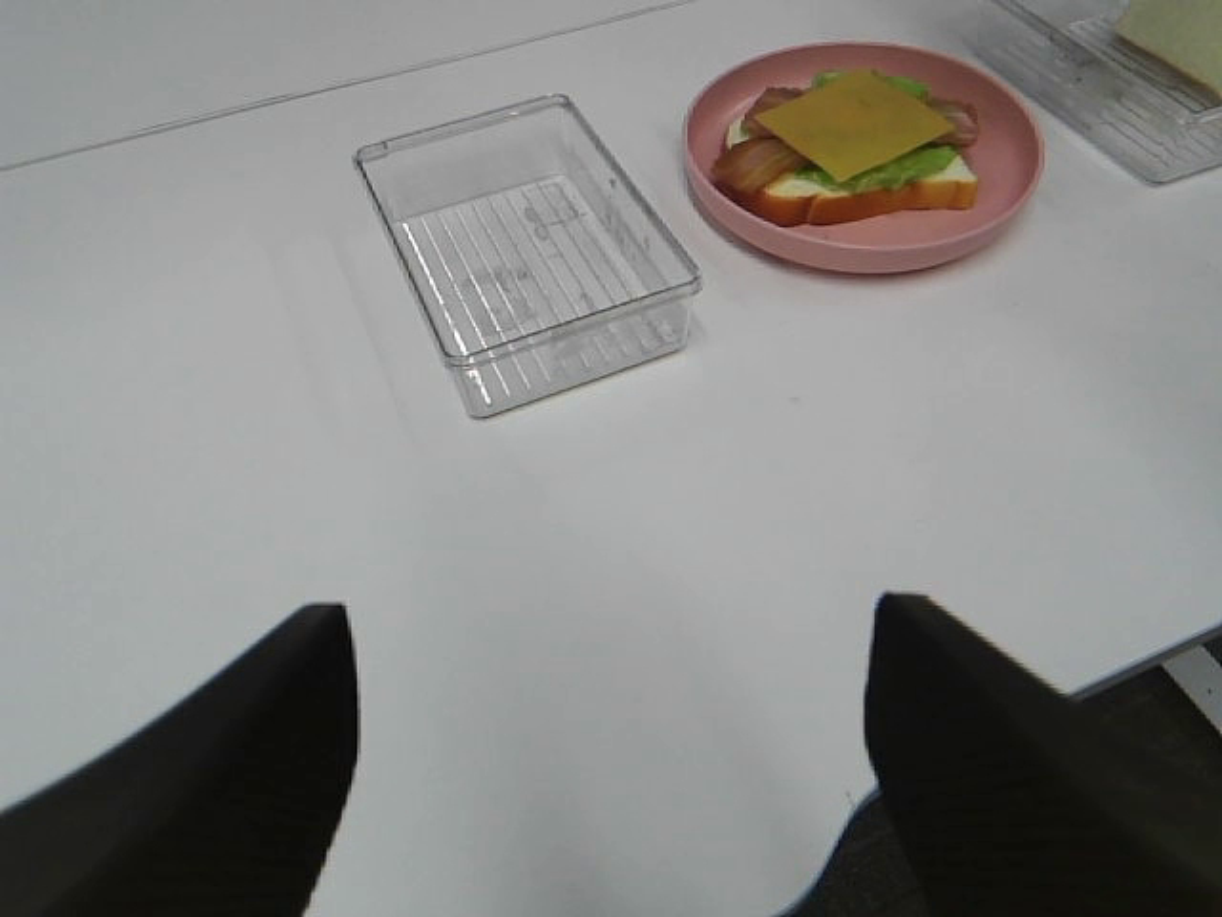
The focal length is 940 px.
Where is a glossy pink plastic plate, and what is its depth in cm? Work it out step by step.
Pixel: (913, 239)
Edge pixels: (686, 157), (1041, 157)
Size in the image = 1041 − 686 = 355 px
True size ≈ 20.3 cm
Depth = focal length × true size ÷ size in the image = 940 × 20.3 ÷ 355 = 53.8 cm
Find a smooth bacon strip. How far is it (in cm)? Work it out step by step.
Pixel: (757, 161)
Edge pixels: (716, 185), (786, 145)
Size in the image = √((786 − 716)² + (185 − 145)²) = 81 px
True size ≈ 4.6 cm
Depth = focal length × true size ÷ size in the image = 940 × 4.6 ÷ 81 = 53.4 cm
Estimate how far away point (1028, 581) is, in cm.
40.0
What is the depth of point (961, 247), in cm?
51.2
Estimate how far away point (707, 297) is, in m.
0.52
